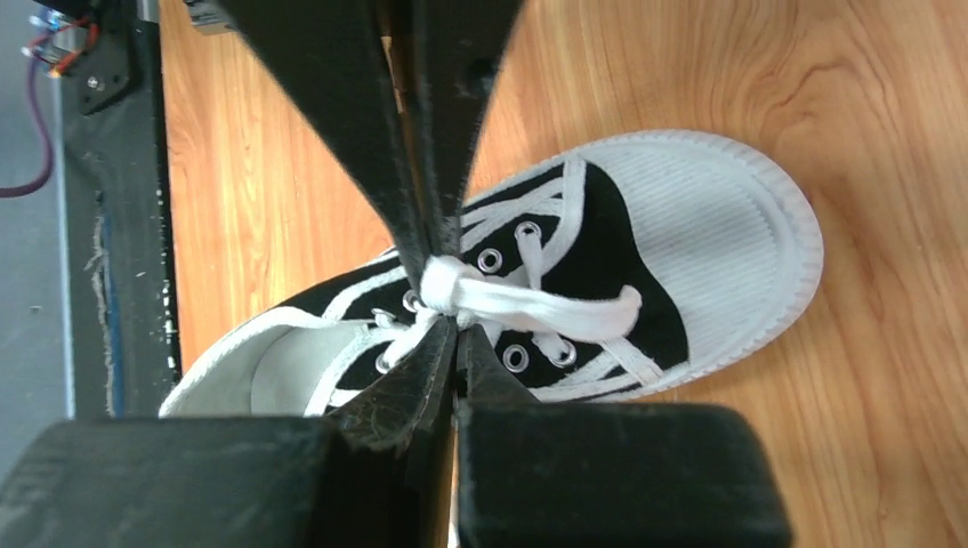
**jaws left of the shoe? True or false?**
true

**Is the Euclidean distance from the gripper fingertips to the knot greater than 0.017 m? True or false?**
true

